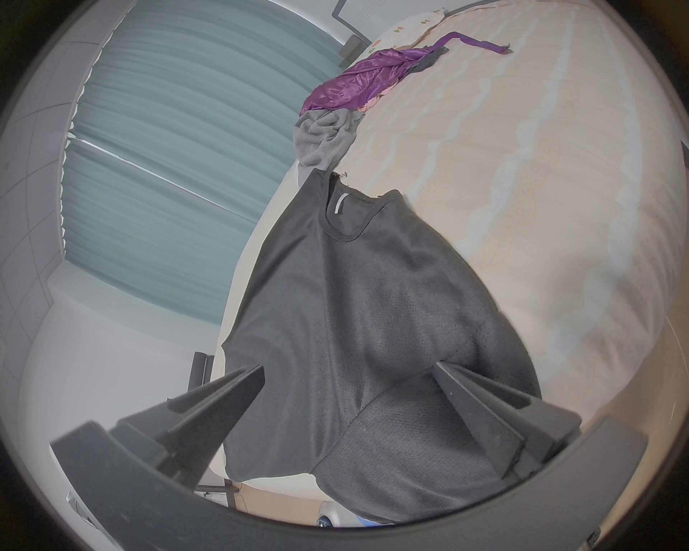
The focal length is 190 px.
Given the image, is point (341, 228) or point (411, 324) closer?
point (411, 324)

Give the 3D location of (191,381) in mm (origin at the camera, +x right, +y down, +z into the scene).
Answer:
(-1721, 1190, 1553)

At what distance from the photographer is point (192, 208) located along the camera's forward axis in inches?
52.52

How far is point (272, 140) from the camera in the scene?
1.22m

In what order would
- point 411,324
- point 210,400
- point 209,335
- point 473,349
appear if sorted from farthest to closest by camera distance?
1. point 209,335
2. point 411,324
3. point 473,349
4. point 210,400

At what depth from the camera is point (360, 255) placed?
0.574ft

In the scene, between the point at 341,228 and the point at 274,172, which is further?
the point at 274,172

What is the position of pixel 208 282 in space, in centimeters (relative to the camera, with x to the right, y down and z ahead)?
(-157.0, 7.4, 186.4)

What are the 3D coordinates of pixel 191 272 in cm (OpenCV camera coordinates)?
(-170.6, -3.7, 171.2)

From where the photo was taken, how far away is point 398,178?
0.18m

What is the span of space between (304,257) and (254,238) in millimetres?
889

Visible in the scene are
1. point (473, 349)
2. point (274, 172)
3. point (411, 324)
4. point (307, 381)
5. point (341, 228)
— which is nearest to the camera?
point (473, 349)

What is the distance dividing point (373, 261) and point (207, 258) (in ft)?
6.98

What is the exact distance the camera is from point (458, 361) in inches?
3.21

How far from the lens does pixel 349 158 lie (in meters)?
0.31

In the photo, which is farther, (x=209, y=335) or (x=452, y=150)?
(x=209, y=335)

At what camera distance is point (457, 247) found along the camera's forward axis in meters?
0.11

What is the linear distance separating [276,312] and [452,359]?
26.3 centimetres

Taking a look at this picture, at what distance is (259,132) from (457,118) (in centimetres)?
159.1

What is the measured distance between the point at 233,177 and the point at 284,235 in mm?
1456

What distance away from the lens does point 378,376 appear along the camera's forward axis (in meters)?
0.11

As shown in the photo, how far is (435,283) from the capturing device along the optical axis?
0.350 ft

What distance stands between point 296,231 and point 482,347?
31.9 cm
